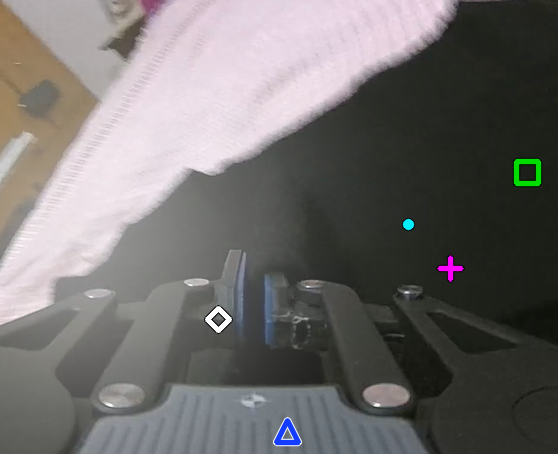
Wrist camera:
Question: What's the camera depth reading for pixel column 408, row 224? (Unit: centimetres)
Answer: roughly 20.2 centimeters

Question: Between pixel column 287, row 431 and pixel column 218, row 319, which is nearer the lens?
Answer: pixel column 287, row 431

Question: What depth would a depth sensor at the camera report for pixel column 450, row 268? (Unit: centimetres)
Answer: roughly 17.4 centimeters

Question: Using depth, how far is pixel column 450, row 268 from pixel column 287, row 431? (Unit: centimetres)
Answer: roughly 13.8 centimeters

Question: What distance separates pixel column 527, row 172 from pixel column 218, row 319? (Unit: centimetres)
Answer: roughly 14.6 centimeters

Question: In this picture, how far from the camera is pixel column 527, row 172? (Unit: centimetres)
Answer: roughly 17.1 centimeters

